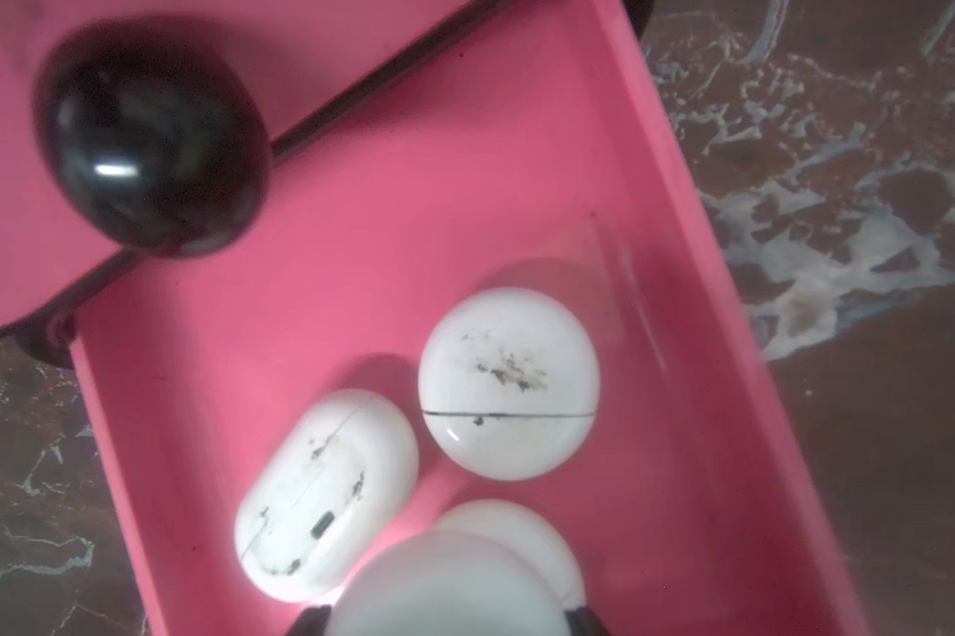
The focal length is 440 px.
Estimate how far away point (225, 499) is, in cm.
15.4
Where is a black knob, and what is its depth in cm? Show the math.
Location: (152, 133)
Endpoints: (65, 193), (240, 83)
Span in the image = sqrt((240 - 65)^2 + (193 - 83)^2) = 207 px
Actual span ≈ 2.9 cm
Distance from the camera = focal length * actual span / span in the image = 440 * 2.9 / 207 = 6.2 cm
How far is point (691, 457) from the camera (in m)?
0.122
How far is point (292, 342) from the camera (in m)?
0.152
